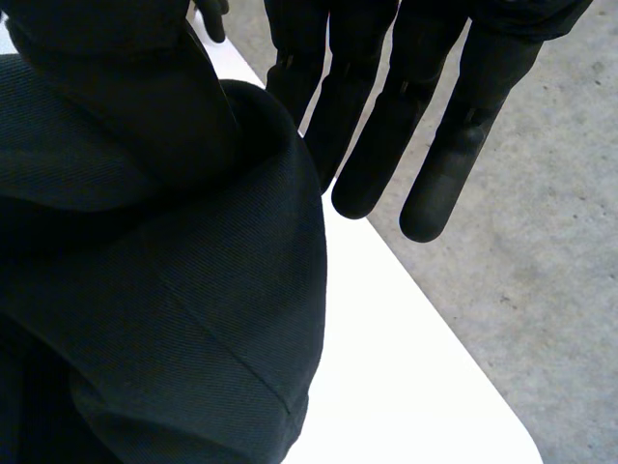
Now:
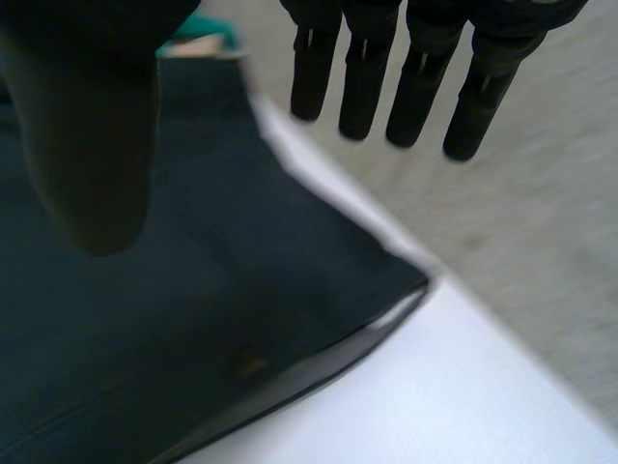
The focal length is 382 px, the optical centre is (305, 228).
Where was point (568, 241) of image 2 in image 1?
[486, 226]
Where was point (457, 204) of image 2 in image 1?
[399, 181]
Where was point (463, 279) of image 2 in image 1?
[394, 249]
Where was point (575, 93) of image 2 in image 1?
[512, 96]
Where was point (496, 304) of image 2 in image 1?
[419, 275]
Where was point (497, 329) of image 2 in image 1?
[416, 295]
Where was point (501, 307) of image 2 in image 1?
[423, 278]
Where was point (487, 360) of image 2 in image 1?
[401, 319]
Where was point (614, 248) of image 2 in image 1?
[520, 237]
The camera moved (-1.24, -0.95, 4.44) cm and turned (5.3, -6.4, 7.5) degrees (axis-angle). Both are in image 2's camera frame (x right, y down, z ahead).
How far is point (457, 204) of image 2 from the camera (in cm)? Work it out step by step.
In image 1: (399, 181)
Lens distortion: small
Without the rotation = (399, 181) rotated by (-5.3, 6.4, -7.5) degrees = (440, 201)
Parallax in x = 440 - 457 = -17 px
Pixels from centre = 440 - 305 = 135 px
Depth = (focal length * move right - pixels from centre * move ahead) / parallax = (382 * (-1.24) - 135 * 4.44) / (-17) = (-473.68 - 599.4) / (-17) = -1073.08 / (-17) = 63.1 cm
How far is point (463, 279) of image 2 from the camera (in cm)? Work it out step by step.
In image 1: (394, 249)
Lens distortion: small
Without the rotation = (394, 249) rotated by (-5.3, 6.4, -7.5) degrees = (446, 271)
Parallax in x = 446 - 463 = -17 px
Pixels from centre = 446 - 305 = 141 px
Depth = (focal length * move right - pixels from centre * move ahead) / parallax = (382 * (-1.24) - 141 * 4.44) / (-17) = (-473.68 - 626.04) / (-17) = -1099.72 / (-17) = 64.7 cm
